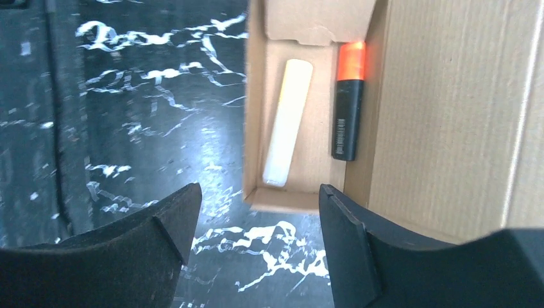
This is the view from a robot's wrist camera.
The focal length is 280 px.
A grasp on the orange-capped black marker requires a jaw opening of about 2.3 cm.
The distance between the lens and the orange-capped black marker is 24.5 cm.
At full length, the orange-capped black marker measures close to 10.4 cm.
